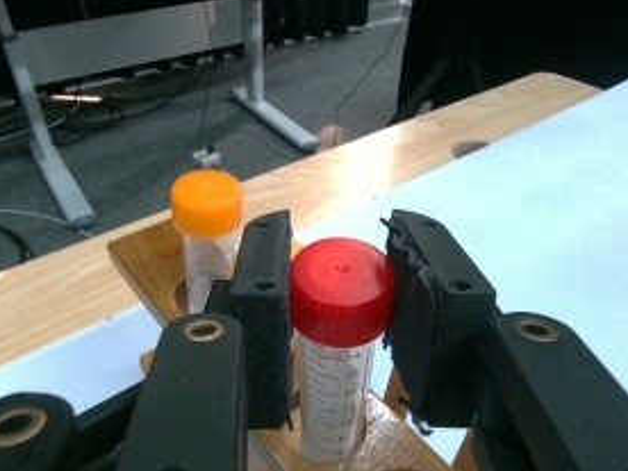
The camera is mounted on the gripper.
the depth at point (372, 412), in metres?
0.133 metres

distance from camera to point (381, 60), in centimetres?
230.1 centimetres

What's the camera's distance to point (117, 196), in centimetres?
138.5 centimetres

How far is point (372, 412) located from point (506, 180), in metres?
0.305 metres

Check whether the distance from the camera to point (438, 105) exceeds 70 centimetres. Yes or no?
yes

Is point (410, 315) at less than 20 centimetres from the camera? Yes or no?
yes

